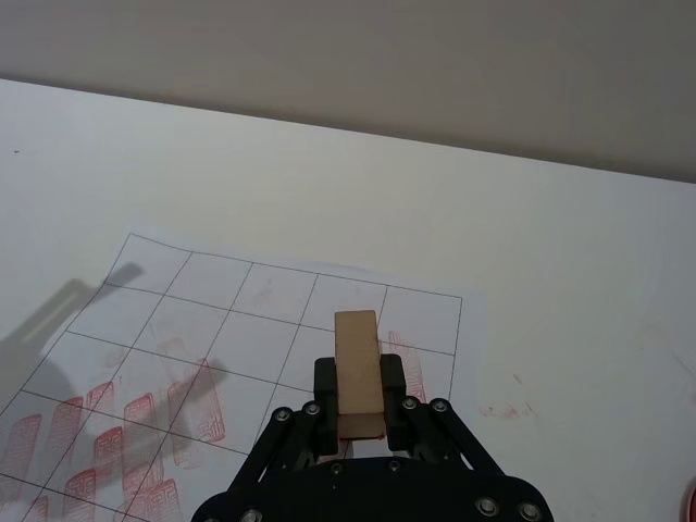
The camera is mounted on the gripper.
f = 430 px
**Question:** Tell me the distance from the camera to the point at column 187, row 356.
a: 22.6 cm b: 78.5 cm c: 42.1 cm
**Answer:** a

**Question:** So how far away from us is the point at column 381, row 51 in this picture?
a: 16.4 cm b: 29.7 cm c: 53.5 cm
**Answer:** b

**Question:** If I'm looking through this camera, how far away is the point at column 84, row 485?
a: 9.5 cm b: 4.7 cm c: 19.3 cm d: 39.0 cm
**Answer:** c

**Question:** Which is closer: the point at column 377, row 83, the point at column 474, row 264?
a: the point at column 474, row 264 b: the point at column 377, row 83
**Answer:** a

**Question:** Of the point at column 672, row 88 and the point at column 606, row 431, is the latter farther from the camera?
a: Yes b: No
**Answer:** b

